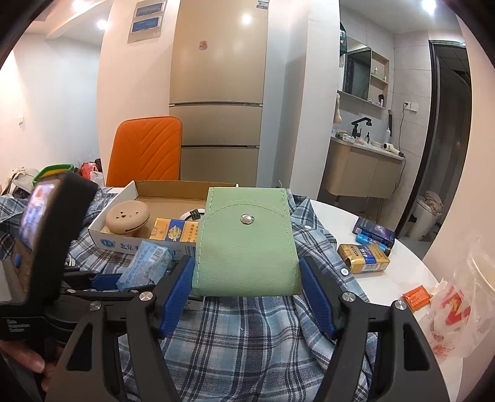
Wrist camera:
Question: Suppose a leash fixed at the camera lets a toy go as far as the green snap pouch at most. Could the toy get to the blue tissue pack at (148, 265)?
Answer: No

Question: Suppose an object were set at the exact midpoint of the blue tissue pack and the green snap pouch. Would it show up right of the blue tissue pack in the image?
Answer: Yes

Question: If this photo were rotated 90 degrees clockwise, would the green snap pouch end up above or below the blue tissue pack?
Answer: Below

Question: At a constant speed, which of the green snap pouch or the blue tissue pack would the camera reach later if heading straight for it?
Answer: The blue tissue pack

